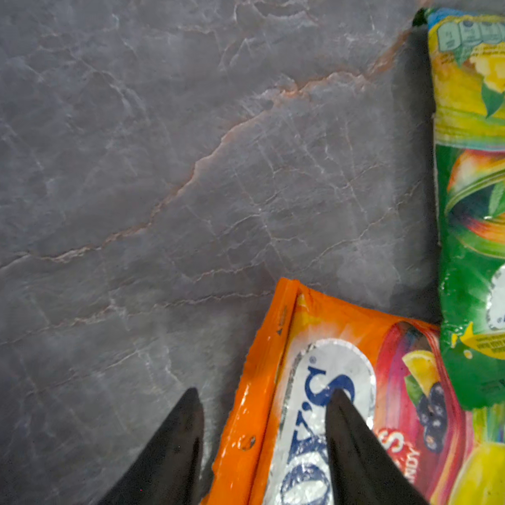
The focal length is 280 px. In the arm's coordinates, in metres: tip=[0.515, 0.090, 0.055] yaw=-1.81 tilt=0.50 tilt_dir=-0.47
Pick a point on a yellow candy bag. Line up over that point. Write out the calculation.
Yellow candy bag: at (471, 458)
Going straight down, the gripper lands at: (256, 382)
Offset right in the image ≈ 0.090 m
Offset up in the image ≈ -0.031 m
Image right, in the arm's axes = (cos(yaw), sin(yaw)) = (cos(-1.81), sin(-1.81)) = (-0.237, -0.972)
Image up, in the arm's axes = (-sin(yaw), cos(yaw)) = (0.972, -0.237)
Move = offset right × image right + offset up × image up = 0.090 × (-0.237, -0.972) + (-0.031) × (0.972, -0.237) = (-0.051, -0.080) m
Target = tip + move = (0.515, 0.090) + (-0.051, -0.080) = (0.464, 0.010) m
Length of the move = √((-0.051)² + (-0.080)²) = 0.095 m
Lined up to begin with (within 0.02 m)? 0.095 ≥ 0.02, so no
